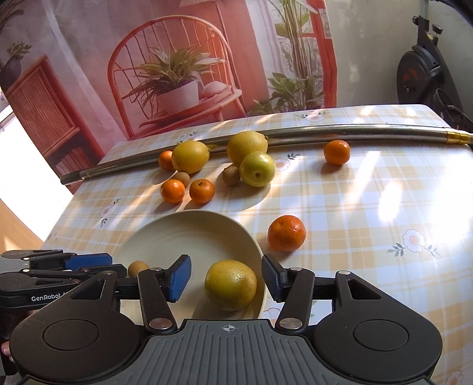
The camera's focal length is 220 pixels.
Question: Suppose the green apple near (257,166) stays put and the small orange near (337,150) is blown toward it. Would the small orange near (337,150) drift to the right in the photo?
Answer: no

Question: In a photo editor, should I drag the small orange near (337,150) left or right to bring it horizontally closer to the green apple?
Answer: left

